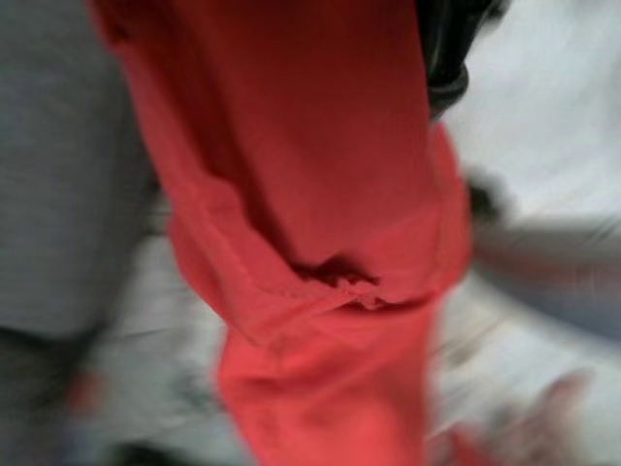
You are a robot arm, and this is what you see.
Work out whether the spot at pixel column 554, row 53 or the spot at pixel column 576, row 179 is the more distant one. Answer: The spot at pixel column 576, row 179
